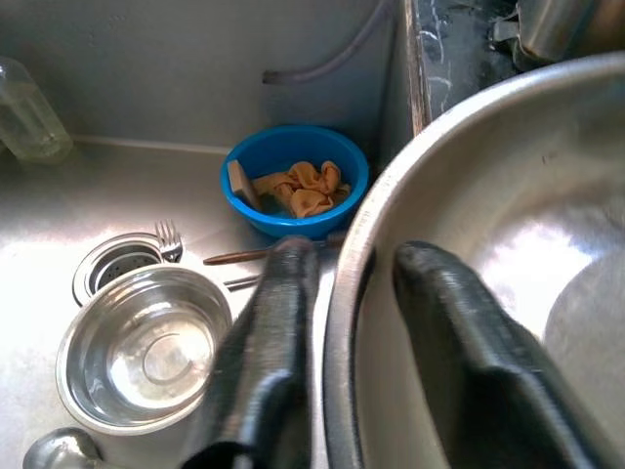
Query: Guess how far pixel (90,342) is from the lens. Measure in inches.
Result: About 13.3 inches from the camera.
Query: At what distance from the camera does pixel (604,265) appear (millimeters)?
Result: Close to 131 millimeters.
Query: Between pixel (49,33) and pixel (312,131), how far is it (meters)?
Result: Somewhere around 0.324 meters.
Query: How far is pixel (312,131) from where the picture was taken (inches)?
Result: Roughly 19.0 inches.
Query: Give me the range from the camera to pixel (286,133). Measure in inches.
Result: It's 19.2 inches away.
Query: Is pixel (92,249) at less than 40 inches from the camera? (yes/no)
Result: yes
